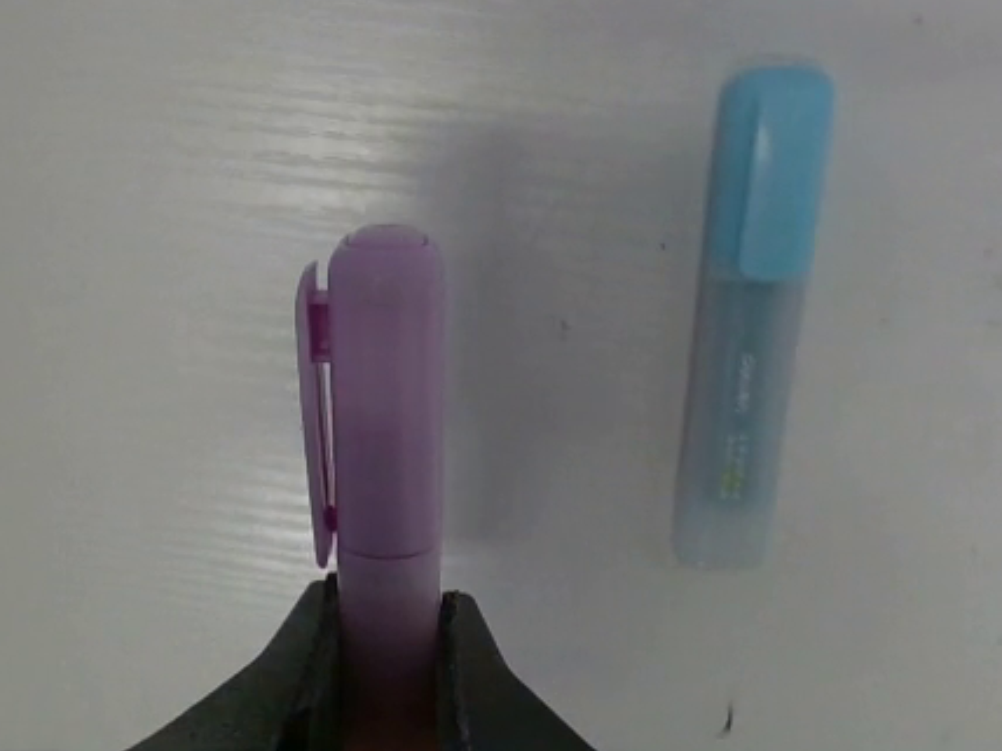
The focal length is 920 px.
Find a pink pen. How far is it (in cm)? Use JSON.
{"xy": [375, 326], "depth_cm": 11.4}
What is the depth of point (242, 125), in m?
0.212
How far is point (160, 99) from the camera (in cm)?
21.0
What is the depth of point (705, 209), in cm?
21.6
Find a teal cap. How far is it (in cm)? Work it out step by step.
Position in the image: (776, 111)
Edge pixels: (755, 280), (782, 64)
Apparent size = √((782 - 755)² + (280 - 64)²) = 218 px
True size ≈ 4.6 cm
Distance from the camera = focal length × true size / apparent size = 920 × 4.6 / 218 = 19.4 cm
